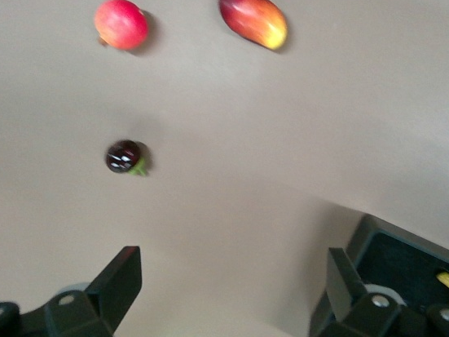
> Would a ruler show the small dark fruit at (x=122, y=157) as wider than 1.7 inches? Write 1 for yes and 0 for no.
1
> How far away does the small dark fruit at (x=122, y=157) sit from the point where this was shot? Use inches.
20.9
